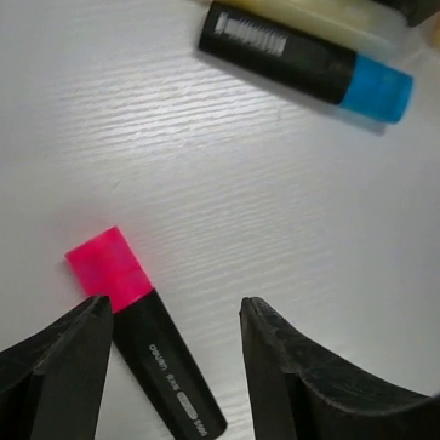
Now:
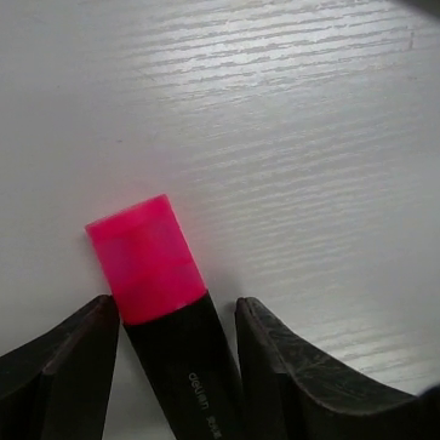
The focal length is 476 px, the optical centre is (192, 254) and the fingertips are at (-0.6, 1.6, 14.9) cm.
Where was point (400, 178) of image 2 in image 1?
[283, 202]
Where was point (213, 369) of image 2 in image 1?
[168, 341]
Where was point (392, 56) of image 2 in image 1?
[267, 124]
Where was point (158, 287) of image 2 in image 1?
[117, 288]
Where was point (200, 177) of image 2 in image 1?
[149, 210]
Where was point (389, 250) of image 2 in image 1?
[281, 250]
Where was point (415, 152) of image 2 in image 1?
[290, 184]
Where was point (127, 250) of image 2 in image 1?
[99, 264]
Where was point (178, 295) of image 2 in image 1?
[132, 293]
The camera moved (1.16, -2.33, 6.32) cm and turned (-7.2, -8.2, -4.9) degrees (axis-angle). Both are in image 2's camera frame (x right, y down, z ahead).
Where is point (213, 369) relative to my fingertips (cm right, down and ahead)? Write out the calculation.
In image 1: (168, 341)
Lens distortion: small
With the camera's turn undone = (168, 341) rotated by (7.2, 8.2, 4.9) degrees = (231, 281)
Disparity in y = 281 − 369 = -88 px
Pixels from centre = 281 − 254 = 27 px
Depth = (focal length × move down − pixels from centre × move ahead) / disparity = (476 × (-2.33) − 27 × 6.32) / (-88) = (-1109.08 − 170.64) / (-88) = -1279.72 / (-88) = 14.5 cm
Right of the camera = (x − centre x) × depth / focal length = (213 − 192) × 14.5 / 476 = 0.6 cm
Down from the camera = (y − centre y) × depth / focal length = (369 − 254) × 14.5 / 476 = 3.5 cm
Offset = (right, down, depth) − fingertips = (0.6, 3.5, 14.5) − (-0.6, 1.6, 14.9) = (1.2, 1.9, -0.4) cm
Is that point where the fingertips would close? yes
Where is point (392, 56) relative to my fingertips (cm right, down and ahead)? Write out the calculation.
In image 1: (267, 124)
Lens distortion: small, but the parallax is too slight for a reliable depth
Depth by eye ≈ 14.6 cm
Right of the camera = (x − centre x) × depth / focal length = (392 − 192) × 14.6 / 476 = 6.1 cm
Down from the camera = (y − centre y) × depth / focal length = (56 − 254) × 14.6 / 476 = -6.1 cm
Offset = (right, down, depth) − fingertips = (6.1, -6.1, 14.6) − (-0.6, 1.6, 14.9) = (6.7, -7.7, -0.3) cm
Is that point where the fingertips would close? no
